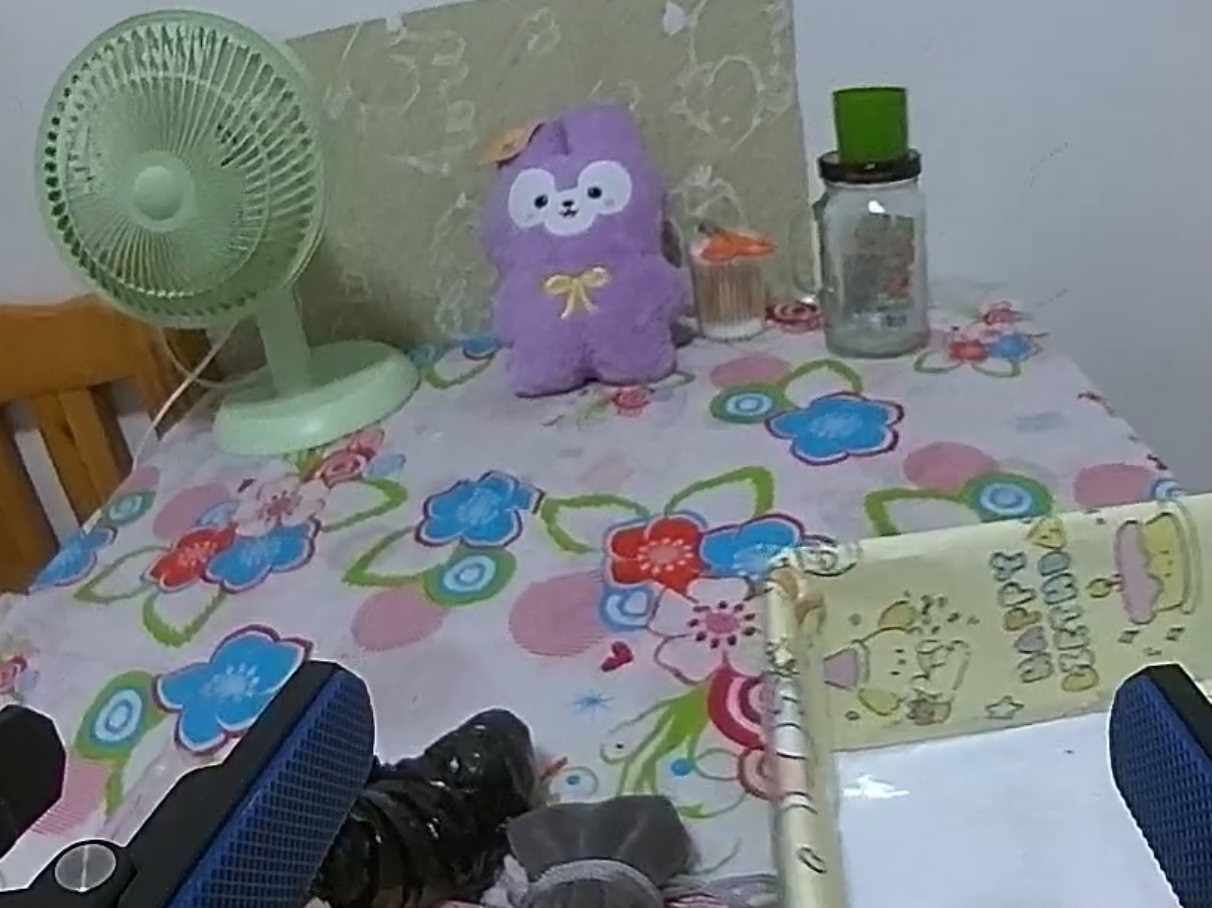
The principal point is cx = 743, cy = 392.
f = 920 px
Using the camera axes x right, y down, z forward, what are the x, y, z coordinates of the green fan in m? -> (-0.342, -0.158, 0.470)
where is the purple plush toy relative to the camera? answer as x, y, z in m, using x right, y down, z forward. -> (-0.107, -0.077, 0.629)
